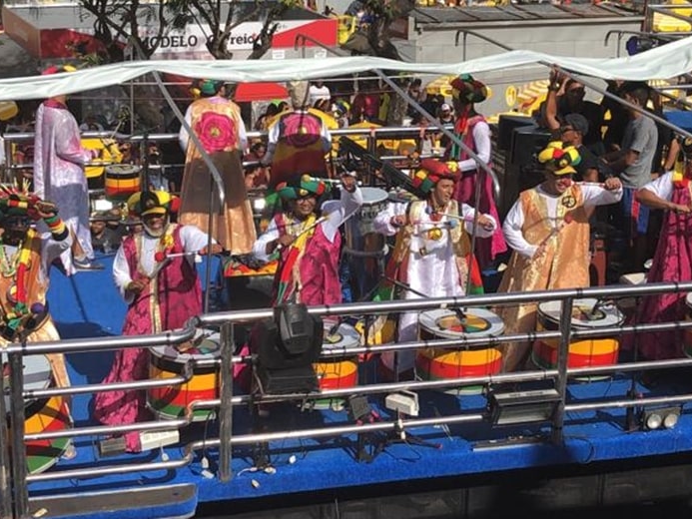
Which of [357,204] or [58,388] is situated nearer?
[58,388]

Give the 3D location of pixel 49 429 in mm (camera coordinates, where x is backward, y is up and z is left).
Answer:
(-5244, -836, 1456)

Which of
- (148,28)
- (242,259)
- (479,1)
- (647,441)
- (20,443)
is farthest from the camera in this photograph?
(479,1)

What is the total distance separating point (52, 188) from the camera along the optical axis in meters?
8.42

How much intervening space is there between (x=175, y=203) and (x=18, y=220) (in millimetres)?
949

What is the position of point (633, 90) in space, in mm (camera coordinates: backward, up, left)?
(-8257, 1319, -2241)

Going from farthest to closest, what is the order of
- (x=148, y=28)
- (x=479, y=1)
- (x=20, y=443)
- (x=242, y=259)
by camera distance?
1. (x=479, y=1)
2. (x=148, y=28)
3. (x=242, y=259)
4. (x=20, y=443)

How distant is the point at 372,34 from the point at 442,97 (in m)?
4.58

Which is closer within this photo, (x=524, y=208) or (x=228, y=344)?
(x=228, y=344)

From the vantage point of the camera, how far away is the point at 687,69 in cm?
666

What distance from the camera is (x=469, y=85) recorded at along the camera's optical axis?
8190mm

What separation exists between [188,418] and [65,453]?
87 cm

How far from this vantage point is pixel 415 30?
2009 cm

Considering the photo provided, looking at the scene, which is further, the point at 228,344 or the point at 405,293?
the point at 405,293

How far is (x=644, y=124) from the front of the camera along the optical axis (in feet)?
26.3

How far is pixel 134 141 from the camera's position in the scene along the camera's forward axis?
8.71 meters

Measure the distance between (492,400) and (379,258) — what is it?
7.61 feet

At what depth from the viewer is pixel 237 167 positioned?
28.4 feet

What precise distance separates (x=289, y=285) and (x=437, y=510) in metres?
1.52

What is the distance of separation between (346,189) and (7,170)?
3691 mm

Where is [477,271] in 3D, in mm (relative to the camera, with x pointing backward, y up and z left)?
(-6789, -80, -843)

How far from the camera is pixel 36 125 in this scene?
27.3 feet

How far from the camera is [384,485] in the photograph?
5537mm
